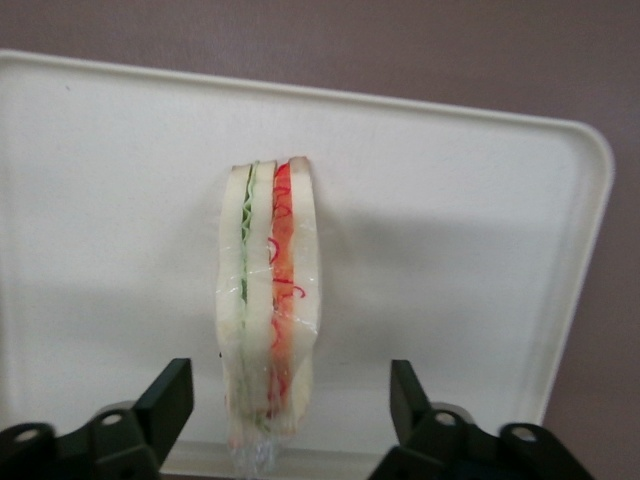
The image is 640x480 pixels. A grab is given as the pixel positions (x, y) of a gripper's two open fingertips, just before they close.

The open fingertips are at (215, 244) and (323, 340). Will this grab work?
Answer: No

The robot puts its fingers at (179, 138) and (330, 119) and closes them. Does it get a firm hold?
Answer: No

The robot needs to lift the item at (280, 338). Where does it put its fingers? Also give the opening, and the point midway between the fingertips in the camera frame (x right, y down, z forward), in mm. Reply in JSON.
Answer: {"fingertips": [[198, 302], [344, 286]], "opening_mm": 70, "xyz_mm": [-24, 24, 185]}

